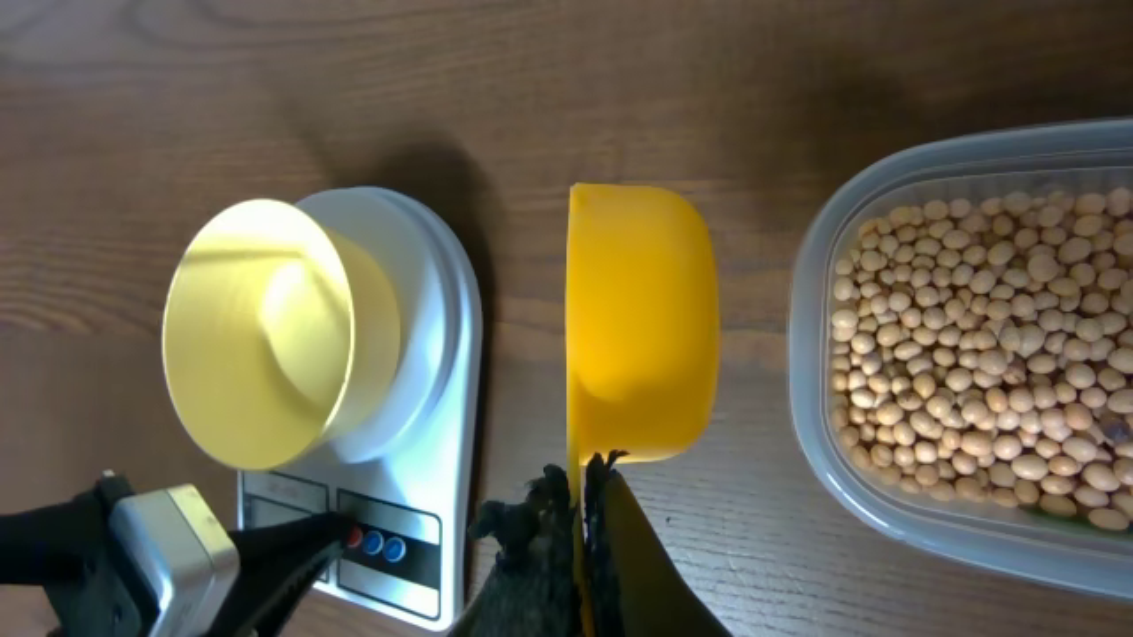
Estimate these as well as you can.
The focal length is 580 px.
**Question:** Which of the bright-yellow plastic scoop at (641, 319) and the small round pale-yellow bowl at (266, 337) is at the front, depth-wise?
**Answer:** bright-yellow plastic scoop

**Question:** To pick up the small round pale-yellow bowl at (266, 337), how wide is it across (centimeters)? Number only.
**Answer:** 11.8

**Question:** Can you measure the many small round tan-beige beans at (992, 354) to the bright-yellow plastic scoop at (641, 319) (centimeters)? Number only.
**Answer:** 13.2

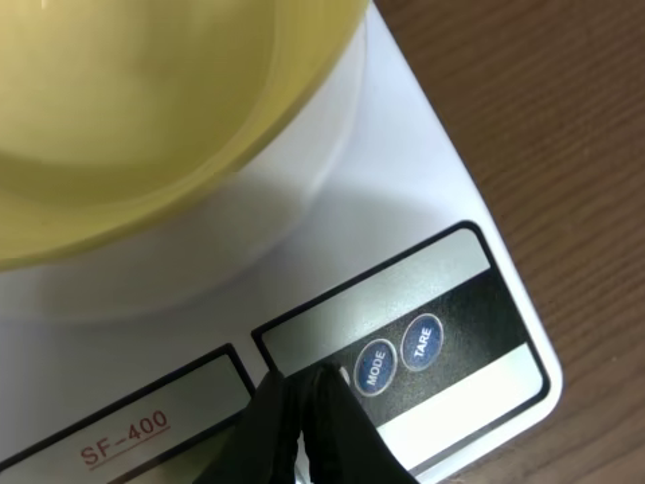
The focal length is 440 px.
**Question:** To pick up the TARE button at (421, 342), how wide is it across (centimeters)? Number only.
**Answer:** 1.1

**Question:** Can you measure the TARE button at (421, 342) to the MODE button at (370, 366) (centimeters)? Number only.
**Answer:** 1.5

